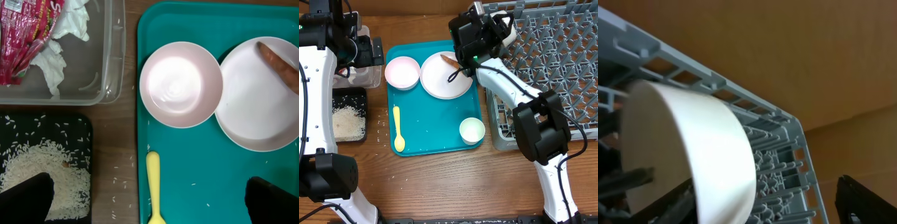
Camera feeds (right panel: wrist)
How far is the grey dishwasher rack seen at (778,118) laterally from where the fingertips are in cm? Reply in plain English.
1.6 centimeters right to line up with the grey dishwasher rack seen at (778,118).
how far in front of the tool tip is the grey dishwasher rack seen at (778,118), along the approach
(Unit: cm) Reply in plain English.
Roughly 32.8 centimeters ahead of the tips.
